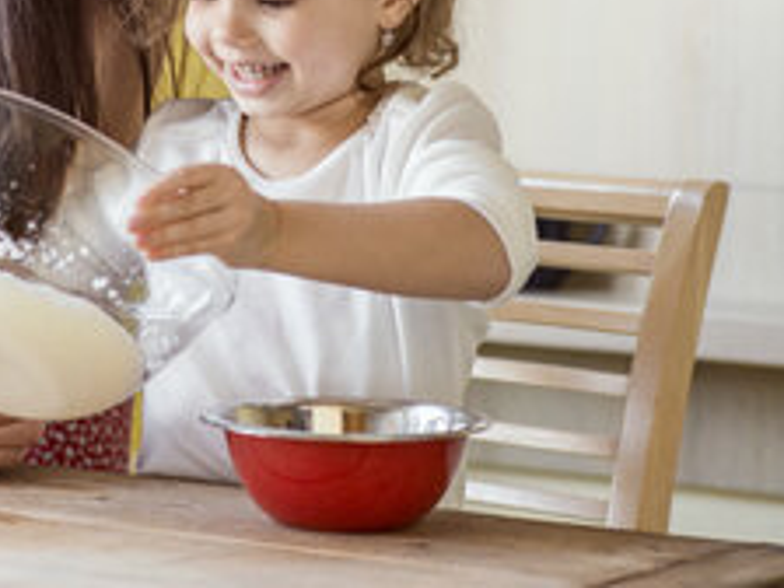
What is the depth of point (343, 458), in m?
1.971
